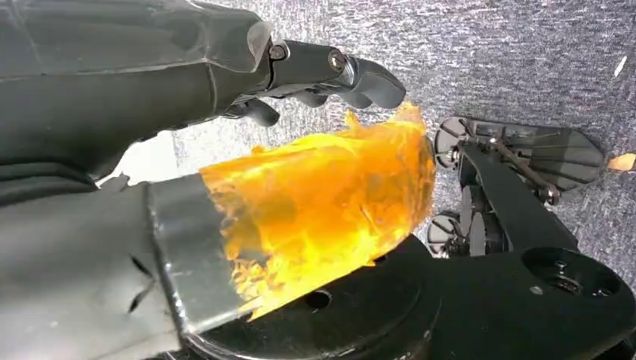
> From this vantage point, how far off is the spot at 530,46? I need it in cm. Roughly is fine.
The depth is 45 cm.
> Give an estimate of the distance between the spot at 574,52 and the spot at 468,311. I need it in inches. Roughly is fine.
approx 17 in
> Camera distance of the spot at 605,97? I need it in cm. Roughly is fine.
The spot at 605,97 sits about 42 cm away.
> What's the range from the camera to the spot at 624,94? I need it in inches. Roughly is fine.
The spot at 624,94 sits about 16 in away.
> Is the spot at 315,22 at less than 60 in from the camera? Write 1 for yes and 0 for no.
1
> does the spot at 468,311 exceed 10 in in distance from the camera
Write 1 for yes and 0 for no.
0
